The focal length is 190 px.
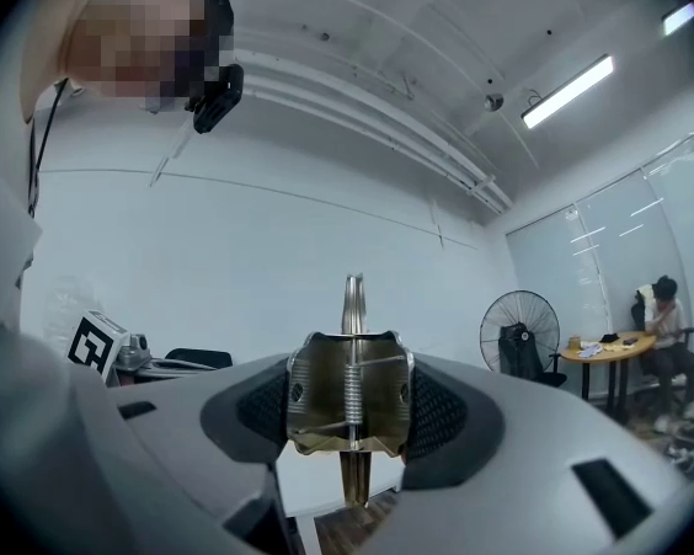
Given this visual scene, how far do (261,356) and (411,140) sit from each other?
194.6 cm

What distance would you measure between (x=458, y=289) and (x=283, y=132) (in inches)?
90.77

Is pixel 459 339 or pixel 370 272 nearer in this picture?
pixel 370 272

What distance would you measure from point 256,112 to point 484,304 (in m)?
3.276

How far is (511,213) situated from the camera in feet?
7.219

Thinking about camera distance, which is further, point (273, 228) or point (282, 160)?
point (282, 160)

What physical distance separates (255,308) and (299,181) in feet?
3.158

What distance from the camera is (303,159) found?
1.356 meters

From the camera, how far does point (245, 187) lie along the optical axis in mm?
1075

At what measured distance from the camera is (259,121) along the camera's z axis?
1265 mm

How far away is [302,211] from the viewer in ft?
3.999

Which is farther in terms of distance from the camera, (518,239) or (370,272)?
(518,239)

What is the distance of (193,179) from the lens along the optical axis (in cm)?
92.2

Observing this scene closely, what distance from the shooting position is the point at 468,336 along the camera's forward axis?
5.595ft

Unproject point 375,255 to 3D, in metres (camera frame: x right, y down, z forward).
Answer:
(0.221, -0.169, 1.400)

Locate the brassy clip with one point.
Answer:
(350, 403)

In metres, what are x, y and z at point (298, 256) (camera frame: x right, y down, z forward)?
(-0.301, -0.129, 1.124)

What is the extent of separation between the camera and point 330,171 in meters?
1.447
